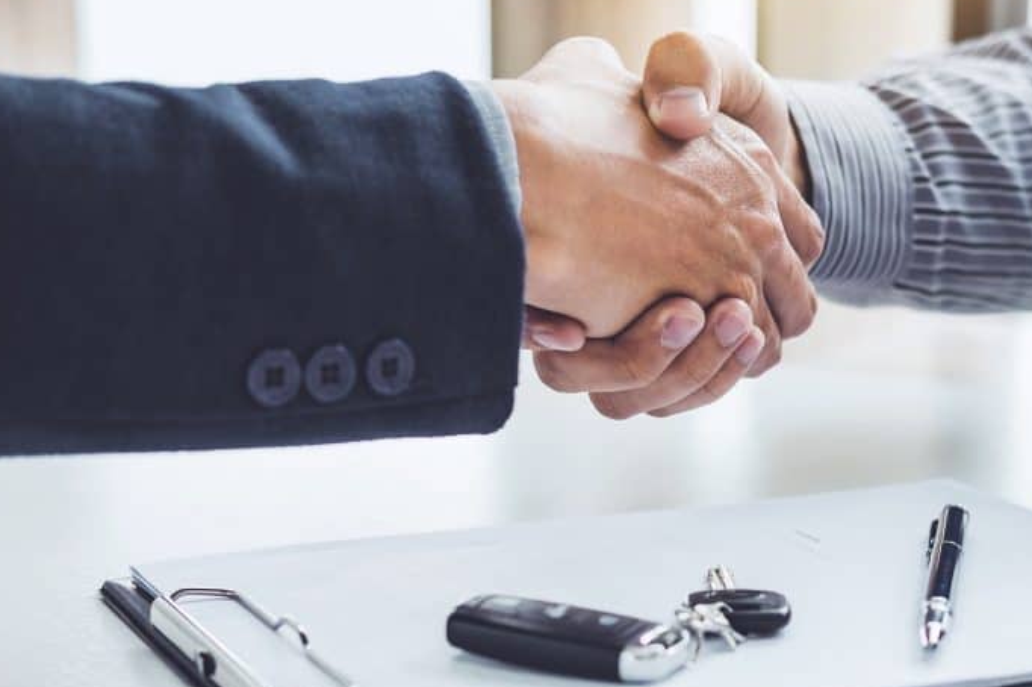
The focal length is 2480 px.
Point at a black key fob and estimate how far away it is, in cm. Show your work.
Position in the image: (572, 639)
Endpoints: (448, 624), (696, 654)
Size in the image = sqrt((696 - 448)**2 + (654 - 624)**2) = 250 px
True size ~ 6.0 cm
Distance from the camera = focal length * true size / size in the image = 2480 * 6.0 / 250 = 59.5 cm
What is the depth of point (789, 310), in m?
0.886
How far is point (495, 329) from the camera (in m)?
0.674
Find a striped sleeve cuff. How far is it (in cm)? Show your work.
Position in the image: (855, 186)
Endpoints: (837, 82), (875, 300)
Size in the image = sqrt((875 - 837)**2 + (300 - 82)**2) = 221 px
True size ~ 8.8 cm
Distance from the camera = focal length * true size / size in the image = 2480 * 8.8 / 221 = 98.8 cm
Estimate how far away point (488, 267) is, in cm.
66.7
